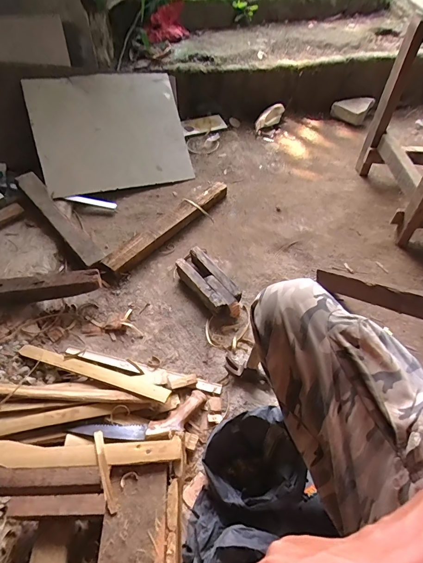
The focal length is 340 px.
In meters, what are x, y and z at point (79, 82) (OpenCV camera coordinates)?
(-0.478, -0.720, 1.244)

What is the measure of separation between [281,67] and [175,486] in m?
1.74

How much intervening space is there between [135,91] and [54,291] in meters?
0.84

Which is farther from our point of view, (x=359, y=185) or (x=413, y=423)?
(x=359, y=185)

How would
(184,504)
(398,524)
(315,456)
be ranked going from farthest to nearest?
1. (184,504)
2. (315,456)
3. (398,524)

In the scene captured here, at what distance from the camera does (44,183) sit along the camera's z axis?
116.8 centimetres

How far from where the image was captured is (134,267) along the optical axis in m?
1.03

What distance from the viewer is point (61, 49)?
1304mm

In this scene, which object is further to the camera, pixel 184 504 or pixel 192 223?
pixel 192 223

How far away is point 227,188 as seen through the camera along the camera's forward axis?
1291 millimetres

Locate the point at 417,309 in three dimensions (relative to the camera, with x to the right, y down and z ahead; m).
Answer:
(0.463, 0.063, 0.775)

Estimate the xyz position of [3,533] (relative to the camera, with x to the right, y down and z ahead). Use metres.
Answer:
(-0.374, 0.453, 0.618)

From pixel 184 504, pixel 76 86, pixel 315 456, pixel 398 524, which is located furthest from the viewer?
pixel 76 86

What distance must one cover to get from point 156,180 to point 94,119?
0.31 metres

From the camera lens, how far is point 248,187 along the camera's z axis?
4.321 feet

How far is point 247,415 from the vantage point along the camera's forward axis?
632 millimetres

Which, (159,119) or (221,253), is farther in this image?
(159,119)

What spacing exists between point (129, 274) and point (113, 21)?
123.3cm

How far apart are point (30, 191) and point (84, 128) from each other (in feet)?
1.06

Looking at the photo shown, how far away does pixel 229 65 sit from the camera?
4.949ft

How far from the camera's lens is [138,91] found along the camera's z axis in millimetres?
1290

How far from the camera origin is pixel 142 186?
129.6cm

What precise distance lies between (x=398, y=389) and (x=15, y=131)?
1430mm
